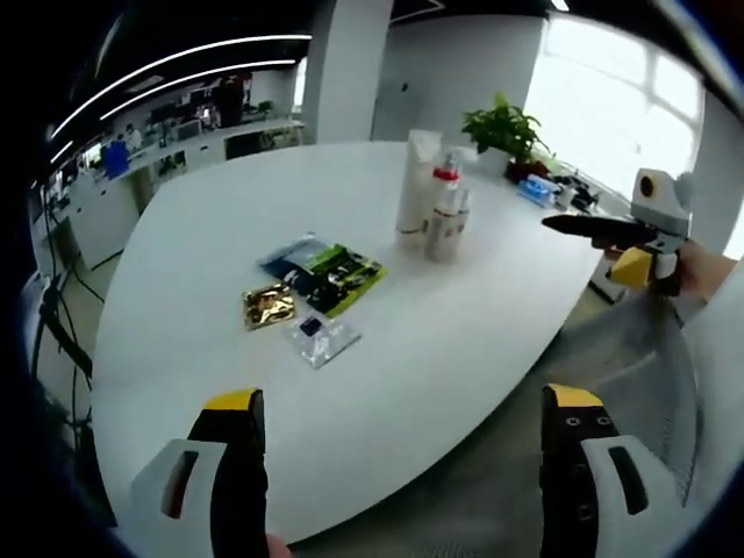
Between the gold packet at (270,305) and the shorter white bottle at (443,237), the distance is 10 inches.
